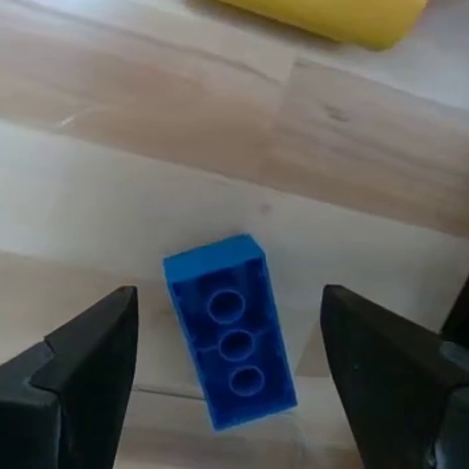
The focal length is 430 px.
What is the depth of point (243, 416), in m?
0.161
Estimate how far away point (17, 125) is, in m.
0.133
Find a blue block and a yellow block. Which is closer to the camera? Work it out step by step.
Blue block: at (217, 275), depth ≈ 13.7 cm
Yellow block: at (364, 17), depth ≈ 11.3 cm
Depths: 11.3 < 13.7
Closer: yellow block
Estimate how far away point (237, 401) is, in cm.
15.9
